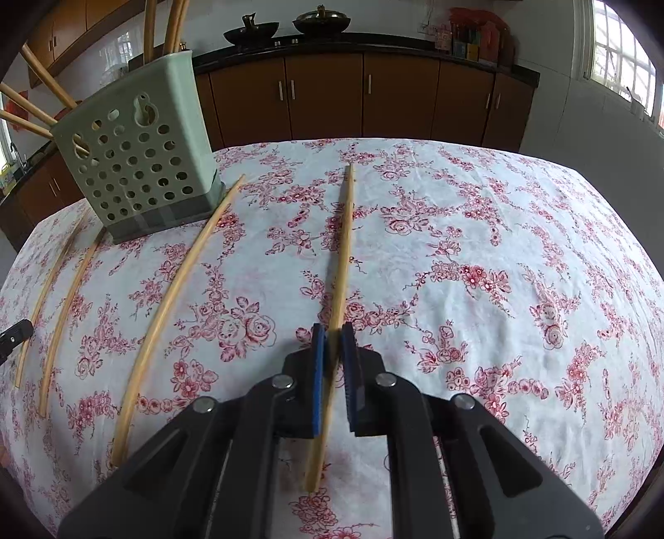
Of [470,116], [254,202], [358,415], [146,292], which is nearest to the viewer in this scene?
[358,415]

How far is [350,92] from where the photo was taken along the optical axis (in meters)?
1.05

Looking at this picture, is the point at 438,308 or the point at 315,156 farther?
the point at 315,156

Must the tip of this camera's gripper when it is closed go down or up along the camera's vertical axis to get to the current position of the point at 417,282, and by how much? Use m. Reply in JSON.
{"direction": "up", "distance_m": 0.029}

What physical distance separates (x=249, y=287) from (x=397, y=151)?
235 mm

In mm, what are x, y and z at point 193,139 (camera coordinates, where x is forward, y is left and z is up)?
(151, 103, 98)

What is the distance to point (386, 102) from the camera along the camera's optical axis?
1103 mm

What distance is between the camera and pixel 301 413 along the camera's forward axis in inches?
2.63

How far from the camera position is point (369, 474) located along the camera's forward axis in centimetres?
8.6

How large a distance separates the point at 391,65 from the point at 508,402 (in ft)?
4.56

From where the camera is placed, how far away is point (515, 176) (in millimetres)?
259

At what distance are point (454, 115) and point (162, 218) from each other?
5.074 ft

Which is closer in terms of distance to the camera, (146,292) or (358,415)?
(358,415)

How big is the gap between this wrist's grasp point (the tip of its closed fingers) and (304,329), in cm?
1.7

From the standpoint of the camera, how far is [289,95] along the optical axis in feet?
3.40

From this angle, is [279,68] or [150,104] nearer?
[150,104]

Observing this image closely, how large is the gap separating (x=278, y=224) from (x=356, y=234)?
61 millimetres

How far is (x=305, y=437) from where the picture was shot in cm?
6.3

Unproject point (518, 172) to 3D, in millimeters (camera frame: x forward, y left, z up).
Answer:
(269, -265, 138)

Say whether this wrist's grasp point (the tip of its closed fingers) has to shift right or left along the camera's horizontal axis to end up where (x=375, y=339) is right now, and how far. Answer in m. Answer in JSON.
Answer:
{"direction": "right", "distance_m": 0.022}

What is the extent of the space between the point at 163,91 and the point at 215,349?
0.17 meters

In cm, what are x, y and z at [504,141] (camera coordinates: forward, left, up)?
(125.5, -116.0, 86.9)

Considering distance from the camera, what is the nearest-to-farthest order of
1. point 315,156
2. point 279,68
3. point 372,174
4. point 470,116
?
point 372,174
point 315,156
point 279,68
point 470,116

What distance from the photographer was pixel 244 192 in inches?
8.83

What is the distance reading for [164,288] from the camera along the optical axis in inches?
6.04

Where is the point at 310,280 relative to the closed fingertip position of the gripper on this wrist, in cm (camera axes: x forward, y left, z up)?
(2.7, 1.4, 3.1)

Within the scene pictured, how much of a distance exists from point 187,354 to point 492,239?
0.23m
